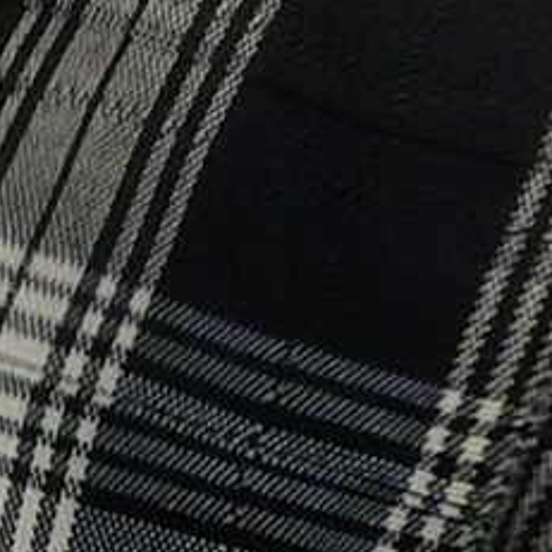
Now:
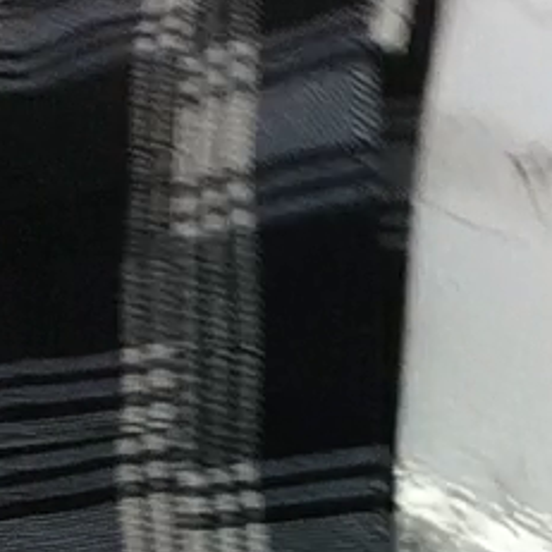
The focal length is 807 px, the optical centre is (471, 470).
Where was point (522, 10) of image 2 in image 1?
out of view
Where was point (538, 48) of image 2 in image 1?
out of view
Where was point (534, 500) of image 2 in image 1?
out of view
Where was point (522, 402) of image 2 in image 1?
out of view
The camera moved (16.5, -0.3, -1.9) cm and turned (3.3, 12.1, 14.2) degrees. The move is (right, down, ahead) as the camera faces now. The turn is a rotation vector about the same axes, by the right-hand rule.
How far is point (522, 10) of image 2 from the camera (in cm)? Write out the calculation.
Same point in image 1: out of view, so can't triangulate
Depth ≈ 17.6 cm
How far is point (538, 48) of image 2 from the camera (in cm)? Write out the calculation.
Same point in image 1: out of view, so can't triangulate
Depth ≈ 17.6 cm
